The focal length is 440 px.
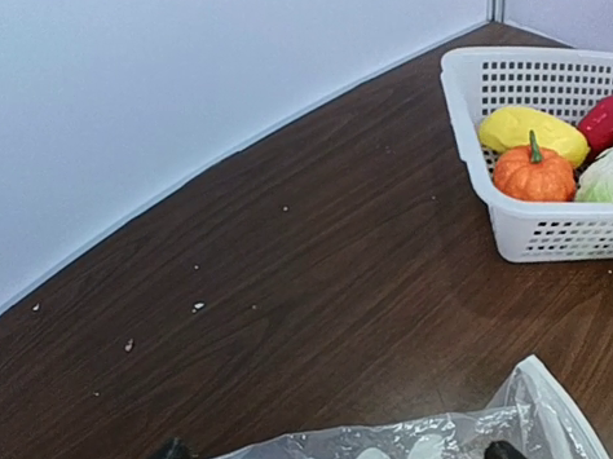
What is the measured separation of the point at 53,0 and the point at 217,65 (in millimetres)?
213

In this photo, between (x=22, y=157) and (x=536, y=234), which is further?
(x=22, y=157)

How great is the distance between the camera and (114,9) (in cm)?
39.3

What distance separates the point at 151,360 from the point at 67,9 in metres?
0.36

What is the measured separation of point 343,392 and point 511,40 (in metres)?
0.68

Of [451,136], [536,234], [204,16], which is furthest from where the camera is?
[451,136]

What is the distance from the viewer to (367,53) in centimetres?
63.0

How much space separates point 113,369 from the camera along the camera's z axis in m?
0.36

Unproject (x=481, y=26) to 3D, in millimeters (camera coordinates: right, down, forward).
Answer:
(332, -395, 730)

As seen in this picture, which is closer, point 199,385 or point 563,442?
point 563,442

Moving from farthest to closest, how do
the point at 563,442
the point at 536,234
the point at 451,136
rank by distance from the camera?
the point at 451,136, the point at 536,234, the point at 563,442

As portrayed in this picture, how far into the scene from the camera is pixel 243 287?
0.40 m

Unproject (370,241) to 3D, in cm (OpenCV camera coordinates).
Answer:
(6.0, 1.1, 40.7)

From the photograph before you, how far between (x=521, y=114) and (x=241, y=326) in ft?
1.16

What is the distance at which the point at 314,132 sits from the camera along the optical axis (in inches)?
21.62

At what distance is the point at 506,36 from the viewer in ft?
2.26

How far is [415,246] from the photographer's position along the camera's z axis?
392 millimetres

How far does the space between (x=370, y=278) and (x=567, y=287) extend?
0.18 metres

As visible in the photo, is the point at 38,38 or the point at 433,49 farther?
the point at 433,49

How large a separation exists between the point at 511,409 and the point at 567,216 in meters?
0.15

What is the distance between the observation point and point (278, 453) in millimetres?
247

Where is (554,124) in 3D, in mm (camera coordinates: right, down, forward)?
(253, -110, 389)

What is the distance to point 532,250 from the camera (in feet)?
1.10
